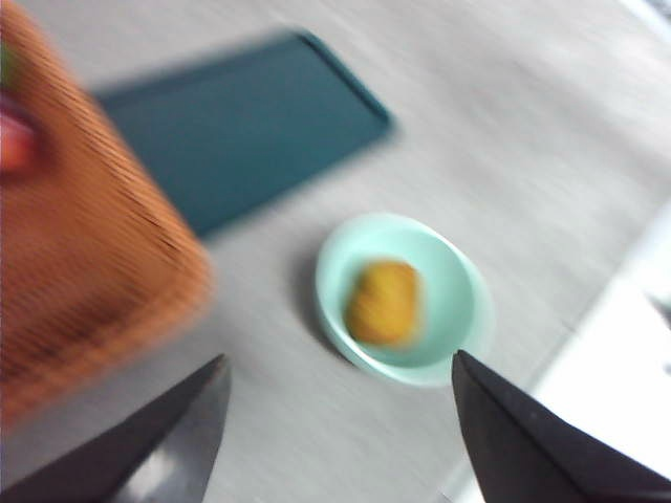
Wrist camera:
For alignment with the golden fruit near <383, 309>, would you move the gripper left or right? right
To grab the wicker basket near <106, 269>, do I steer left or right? left
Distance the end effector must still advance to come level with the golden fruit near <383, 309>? 7.3in
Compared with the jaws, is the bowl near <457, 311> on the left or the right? right
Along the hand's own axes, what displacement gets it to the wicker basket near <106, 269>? left: 6.2in / down: 2.0in / forward: 7.3in
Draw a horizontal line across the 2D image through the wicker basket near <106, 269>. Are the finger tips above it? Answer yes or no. no
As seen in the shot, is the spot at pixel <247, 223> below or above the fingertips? above
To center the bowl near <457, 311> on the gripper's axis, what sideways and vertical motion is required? right: 3.3in / down: 3.7in
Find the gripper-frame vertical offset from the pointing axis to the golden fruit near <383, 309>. down: 3.1in
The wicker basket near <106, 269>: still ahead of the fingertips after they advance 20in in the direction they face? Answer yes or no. no
